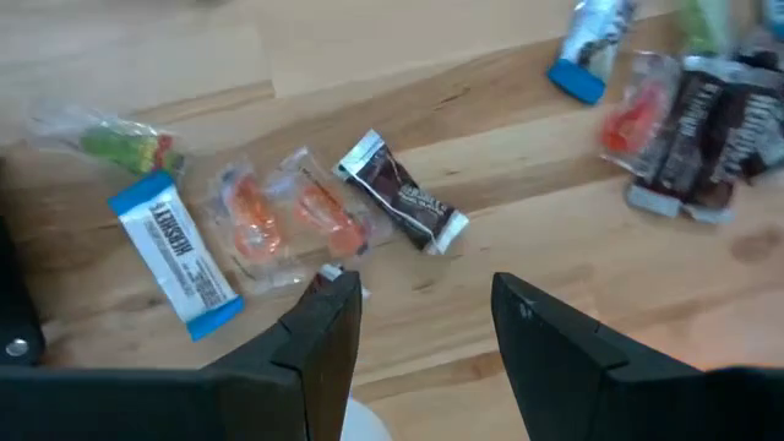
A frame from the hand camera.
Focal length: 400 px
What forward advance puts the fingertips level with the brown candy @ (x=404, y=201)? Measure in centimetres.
12.0
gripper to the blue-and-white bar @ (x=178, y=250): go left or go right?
left
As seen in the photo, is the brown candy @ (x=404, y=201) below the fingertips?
no
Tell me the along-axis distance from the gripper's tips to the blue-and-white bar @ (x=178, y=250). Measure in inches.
3.9
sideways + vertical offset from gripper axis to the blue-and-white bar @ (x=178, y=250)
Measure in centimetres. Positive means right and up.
[-12.8, -3.1]
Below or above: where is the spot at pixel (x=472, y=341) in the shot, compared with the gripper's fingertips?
below
